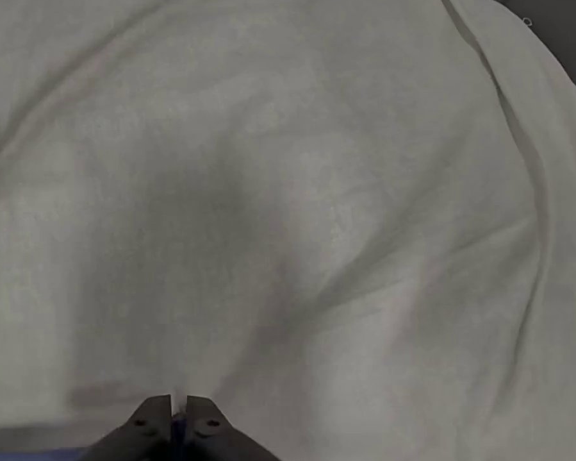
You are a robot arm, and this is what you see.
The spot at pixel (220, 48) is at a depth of 19.9 cm.
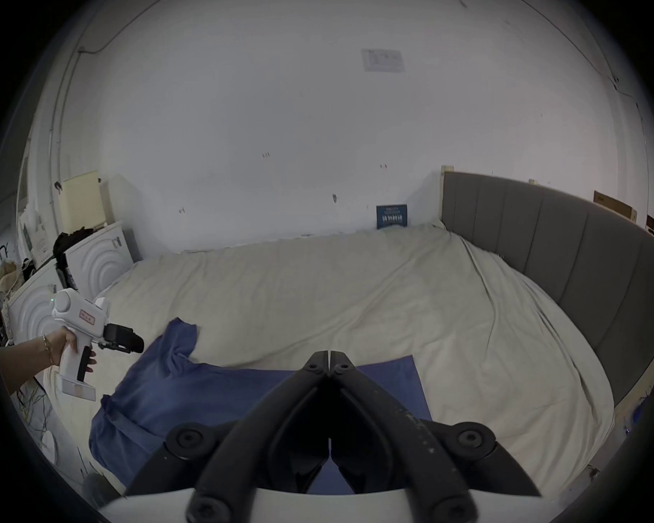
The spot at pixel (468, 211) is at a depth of 69.3 cm.
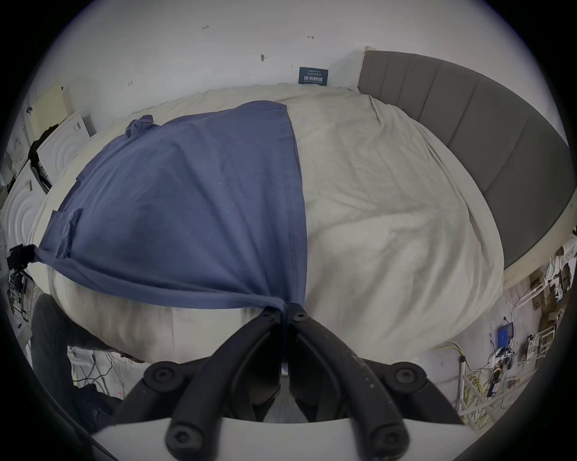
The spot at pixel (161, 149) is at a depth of 23.9 cm.
